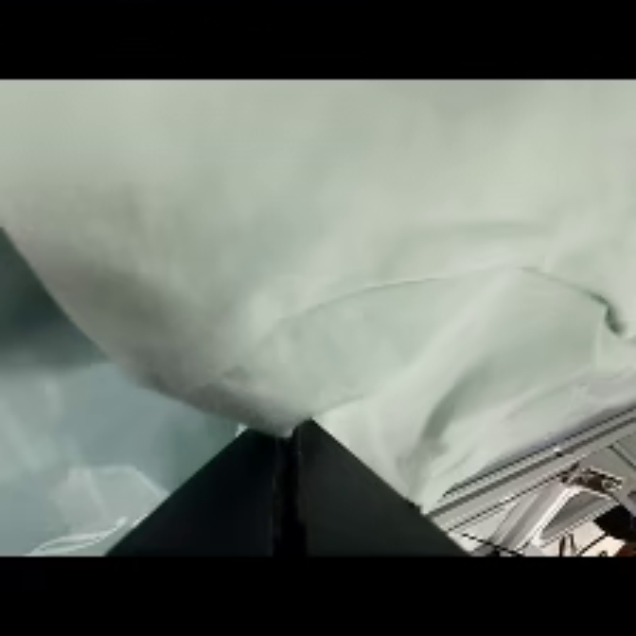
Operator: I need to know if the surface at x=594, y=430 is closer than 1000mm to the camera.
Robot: Yes
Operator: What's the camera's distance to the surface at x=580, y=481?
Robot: 444mm
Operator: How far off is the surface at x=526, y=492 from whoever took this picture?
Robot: 419mm
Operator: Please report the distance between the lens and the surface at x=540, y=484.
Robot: 421mm
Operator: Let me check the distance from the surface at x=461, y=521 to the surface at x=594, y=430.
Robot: 112mm
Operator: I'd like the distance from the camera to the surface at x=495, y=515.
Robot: 437mm
